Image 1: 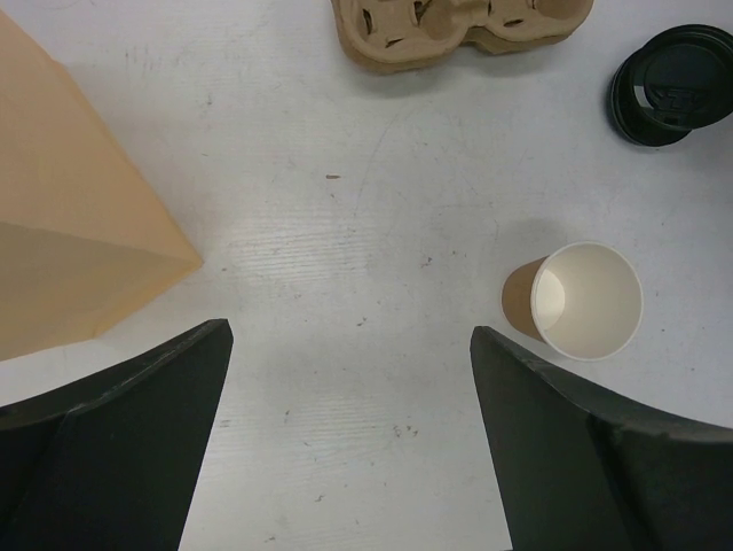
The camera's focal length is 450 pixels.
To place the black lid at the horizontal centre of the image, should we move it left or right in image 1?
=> Left
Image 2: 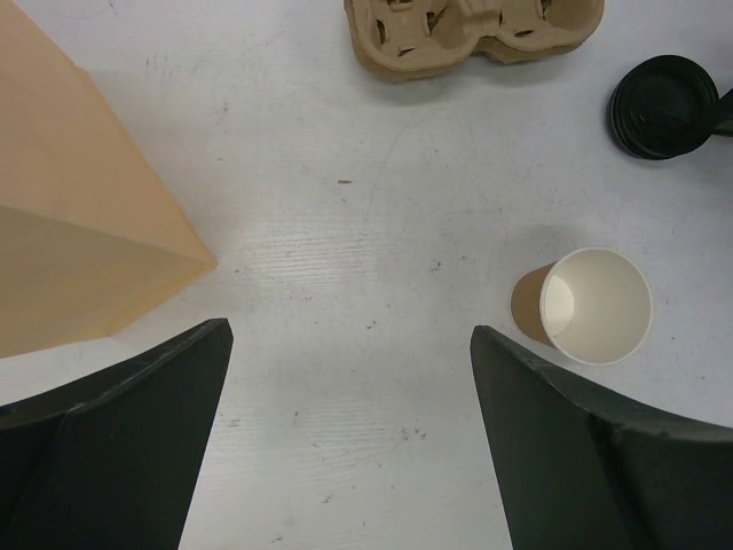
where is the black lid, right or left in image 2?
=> Right
